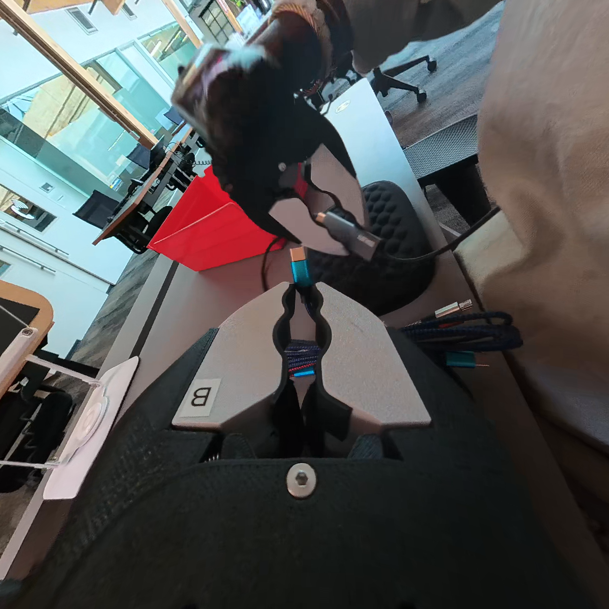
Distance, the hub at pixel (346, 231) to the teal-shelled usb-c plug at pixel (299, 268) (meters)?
Around 0.136 meters
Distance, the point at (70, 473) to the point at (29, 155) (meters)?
Around 6.268 meters
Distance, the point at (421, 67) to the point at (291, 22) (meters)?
Around 2.592 meters
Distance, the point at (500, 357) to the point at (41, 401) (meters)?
Around 2.541 meters
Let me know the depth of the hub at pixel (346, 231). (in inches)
Around 9.8 inches
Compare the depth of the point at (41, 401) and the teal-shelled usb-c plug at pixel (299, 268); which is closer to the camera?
The teal-shelled usb-c plug at pixel (299, 268)
